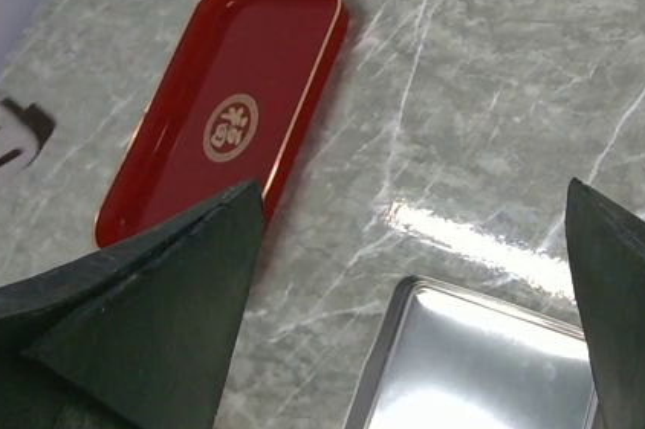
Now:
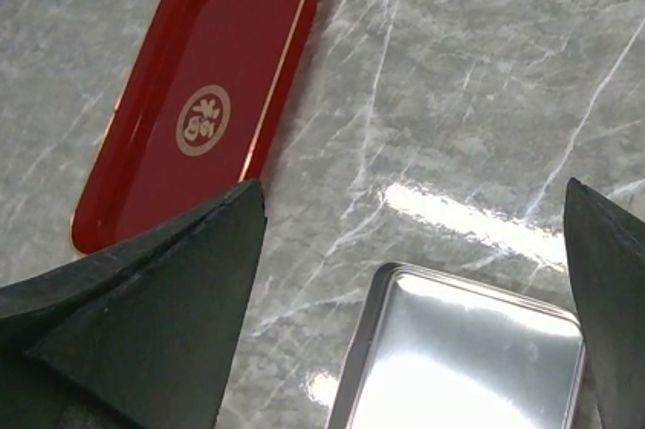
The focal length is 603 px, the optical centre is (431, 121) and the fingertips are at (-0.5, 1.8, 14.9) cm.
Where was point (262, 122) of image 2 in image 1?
[290, 133]
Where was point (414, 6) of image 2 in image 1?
[445, 28]
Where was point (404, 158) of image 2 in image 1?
[428, 174]
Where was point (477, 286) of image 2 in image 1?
[497, 303]
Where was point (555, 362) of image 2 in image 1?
[573, 382]
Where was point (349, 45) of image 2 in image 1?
[378, 62]
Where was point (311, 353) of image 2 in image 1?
[327, 362]
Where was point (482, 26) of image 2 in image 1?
[511, 50]
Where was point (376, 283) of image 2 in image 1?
[396, 295]
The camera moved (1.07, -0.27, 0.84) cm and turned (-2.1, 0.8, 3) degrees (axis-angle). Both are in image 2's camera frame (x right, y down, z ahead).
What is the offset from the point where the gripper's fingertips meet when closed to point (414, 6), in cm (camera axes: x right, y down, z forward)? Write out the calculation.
Match in image 1: (445, 28)
Lens distortion: small
Without the rotation = (445, 28) rotated by (2.1, -0.8, -3) degrees = (431, 5)
Disparity in x = 431 - 414 = 17 px
Pixels from centre = 431 - 431 = 0 px
Depth = (focal length · move right - pixels from centre · move ahead) / disparity = (603 · 1.07 - 0 · 0.84) / 17 = (645.21 - 0) / 17 = 645.21 / 17 = 38.0 cm
Right of the camera = (x - centre x) · depth / focal length = (414 - 431) · 38.0 / 603 = -1.1 cm
Down from the camera = (y - centre y) · depth / focal length = (6 - 121) · 38.0 / 603 = -7.2 cm
Offset = (right, down, depth) - fingertips = (-1.1, -7.2, 38.0) - (-0.5, 1.8, 14.9) = (-0.6, -9.0, 23.1) cm
Would closing now pinch that exact spot? no
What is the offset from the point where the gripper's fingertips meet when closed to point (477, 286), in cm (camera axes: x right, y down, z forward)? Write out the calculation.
Match in image 1: (497, 303)
Lens distortion: small
Without the rotation = (497, 303) rotated by (2.1, -0.8, -3) degrees = (497, 275)
Disparity in x = 497 - 477 = 20 px
Pixels from centre = 497 - 431 = 66 px
Depth = (focal length · move right - pixels from centre · move ahead) / disparity = (603 · 1.07 - 66 · 0.84) / 20 = (645.21 - 55.44) / 20 = 589.77 / 20 = 29.5 cm
Right of the camera = (x - centre x) · depth / focal length = (477 - 431) · 29.5 / 603 = 2.3 cm
Down from the camera = (y - centre y) · depth / focal length = (286 - 121) · 29.5 / 603 = 8.1 cm
Offset = (right, down, depth) - fingertips = (2.3, 8.1, 29.5) - (-0.5, 1.8, 14.9) = (2.8, 6.3, 14.6) cm
Would closing now pinch that exact spot? no
